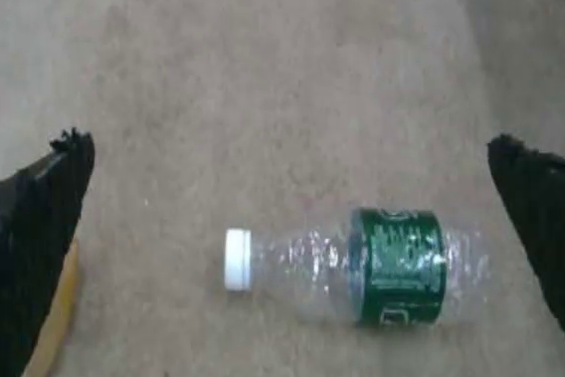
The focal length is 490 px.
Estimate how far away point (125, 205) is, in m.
0.38
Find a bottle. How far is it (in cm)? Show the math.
Pixel: (383, 267)
Opposite edges: (225, 261), (486, 271)
Size in pixels = √((486 − 225)² + (271 − 261)²) = 261 px
True size ≈ 16.8 cm
Distance from the camera = focal length × true size ÷ size in pixels = 490 × 16.8 ÷ 261 = 31.5 cm
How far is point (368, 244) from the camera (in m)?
0.31
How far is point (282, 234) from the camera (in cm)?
33.8
